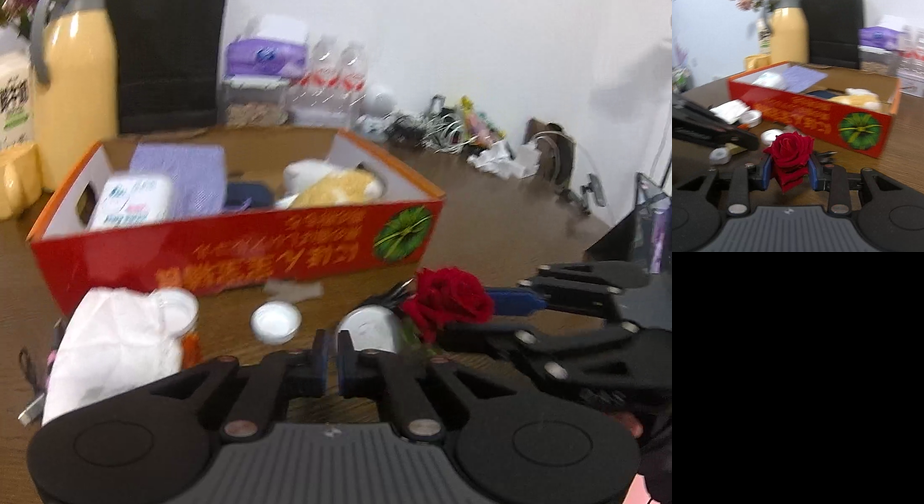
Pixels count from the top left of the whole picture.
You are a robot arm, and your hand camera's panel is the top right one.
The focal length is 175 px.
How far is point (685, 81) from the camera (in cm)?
165.9
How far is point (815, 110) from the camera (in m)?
0.251
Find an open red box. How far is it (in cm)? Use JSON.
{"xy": [824, 111], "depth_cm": 24.4}
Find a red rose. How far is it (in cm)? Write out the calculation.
Pixel: (789, 156)
Endpoints: (779, 135), (803, 175)
Apparent span = sqrt((803 - 779)**2 + (175 - 135)**2) = 47 px
True span ~ 3.7 cm
Depth = focal length * true span / apparent span = 175 * 3.7 / 47 = 13.8 cm
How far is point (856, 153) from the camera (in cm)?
23.7
